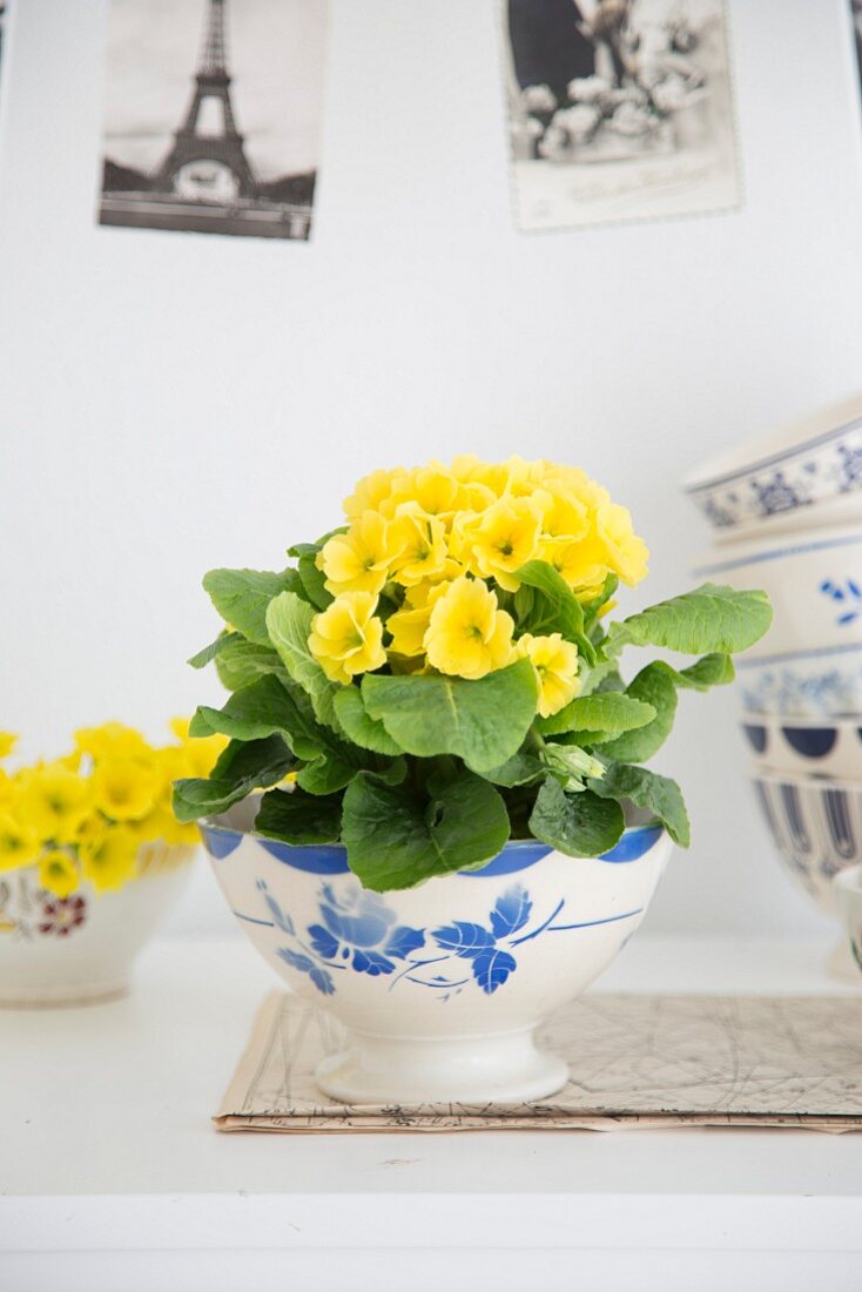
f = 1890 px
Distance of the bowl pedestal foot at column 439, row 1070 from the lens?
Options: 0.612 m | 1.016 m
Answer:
0.612 m
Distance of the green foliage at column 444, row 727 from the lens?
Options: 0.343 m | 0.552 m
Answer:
0.552 m
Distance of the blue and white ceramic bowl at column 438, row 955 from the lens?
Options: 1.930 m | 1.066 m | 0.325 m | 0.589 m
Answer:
0.589 m
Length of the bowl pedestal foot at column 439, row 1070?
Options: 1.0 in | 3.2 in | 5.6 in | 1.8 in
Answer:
3.2 in
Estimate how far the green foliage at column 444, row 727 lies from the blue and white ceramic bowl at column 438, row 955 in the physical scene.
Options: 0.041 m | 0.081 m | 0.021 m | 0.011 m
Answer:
0.081 m
